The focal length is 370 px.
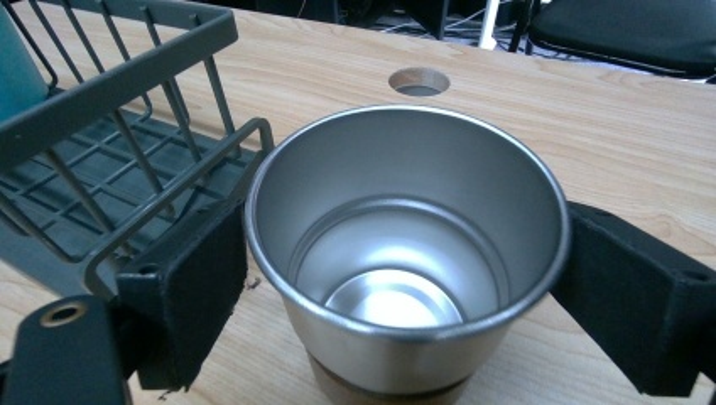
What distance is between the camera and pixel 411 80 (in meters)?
0.320

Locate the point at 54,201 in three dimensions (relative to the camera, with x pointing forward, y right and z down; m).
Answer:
(0.179, -0.149, 0.000)

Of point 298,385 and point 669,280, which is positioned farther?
point 298,385

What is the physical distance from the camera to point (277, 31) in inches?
15.17

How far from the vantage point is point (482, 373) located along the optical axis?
0.139 metres

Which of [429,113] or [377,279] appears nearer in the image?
[429,113]

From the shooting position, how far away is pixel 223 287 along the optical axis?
79mm

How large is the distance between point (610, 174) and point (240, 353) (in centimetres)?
22.1

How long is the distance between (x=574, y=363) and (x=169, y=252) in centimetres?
15.0

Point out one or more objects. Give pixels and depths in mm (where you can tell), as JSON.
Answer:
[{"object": "basket", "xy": [127, 152]}, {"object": "steel cup", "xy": [406, 253], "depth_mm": 137}]

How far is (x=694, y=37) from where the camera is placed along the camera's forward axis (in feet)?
2.353

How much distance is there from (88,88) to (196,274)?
6.2cm

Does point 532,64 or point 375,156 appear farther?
point 532,64

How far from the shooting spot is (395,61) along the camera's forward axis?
1.071 ft

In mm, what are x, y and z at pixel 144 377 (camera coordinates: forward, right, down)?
(66, -38, 32)

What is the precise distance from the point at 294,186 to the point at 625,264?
0.076m

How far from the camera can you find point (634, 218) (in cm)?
19.1

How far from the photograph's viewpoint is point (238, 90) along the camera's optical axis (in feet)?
0.980
